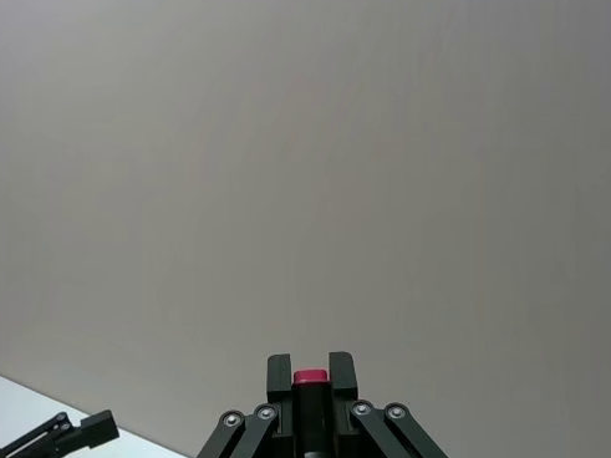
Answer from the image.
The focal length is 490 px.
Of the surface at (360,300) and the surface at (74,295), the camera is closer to the surface at (360,300).
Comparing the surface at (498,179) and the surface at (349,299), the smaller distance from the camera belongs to the surface at (498,179).
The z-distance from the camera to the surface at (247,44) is 36.5 cm.
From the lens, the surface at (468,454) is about 35.3 cm away.
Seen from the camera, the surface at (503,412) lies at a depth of 32.6 cm.
